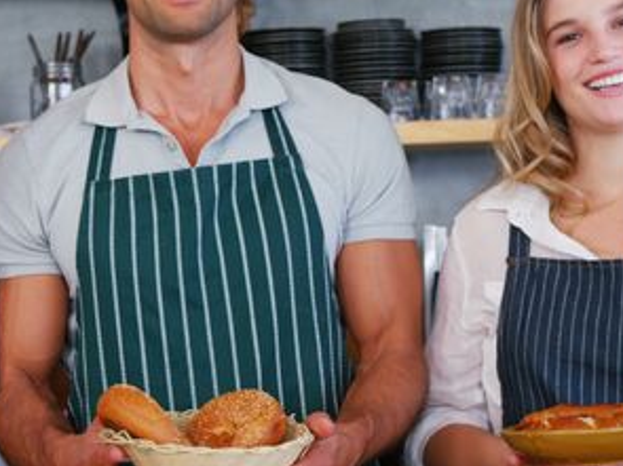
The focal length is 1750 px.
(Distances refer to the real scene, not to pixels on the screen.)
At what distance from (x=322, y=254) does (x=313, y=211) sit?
54 mm

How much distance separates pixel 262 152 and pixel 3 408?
1.51ft

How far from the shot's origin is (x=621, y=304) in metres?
2.20

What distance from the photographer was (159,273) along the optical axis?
86.1 inches

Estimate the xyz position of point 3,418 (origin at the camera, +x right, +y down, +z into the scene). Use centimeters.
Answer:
(-37, 23, 211)

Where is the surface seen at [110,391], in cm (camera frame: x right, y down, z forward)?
(-22, 17, 188)

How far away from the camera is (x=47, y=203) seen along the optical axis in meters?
2.22

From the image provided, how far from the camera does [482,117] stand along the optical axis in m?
3.74

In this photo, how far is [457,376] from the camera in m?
2.26

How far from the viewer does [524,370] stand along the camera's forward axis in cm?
221

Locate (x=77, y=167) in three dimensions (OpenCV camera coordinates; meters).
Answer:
(-0.30, -0.08, 2.23)

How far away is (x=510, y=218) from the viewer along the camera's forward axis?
2262mm

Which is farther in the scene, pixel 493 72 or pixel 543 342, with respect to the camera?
pixel 493 72

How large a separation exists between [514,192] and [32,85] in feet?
6.18

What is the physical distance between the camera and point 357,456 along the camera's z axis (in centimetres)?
200

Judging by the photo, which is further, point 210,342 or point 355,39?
point 355,39

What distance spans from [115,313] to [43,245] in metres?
0.13

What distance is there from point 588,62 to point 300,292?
18.0 inches

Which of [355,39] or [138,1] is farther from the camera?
[355,39]

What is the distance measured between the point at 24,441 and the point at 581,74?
2.68 ft

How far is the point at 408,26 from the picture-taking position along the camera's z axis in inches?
164
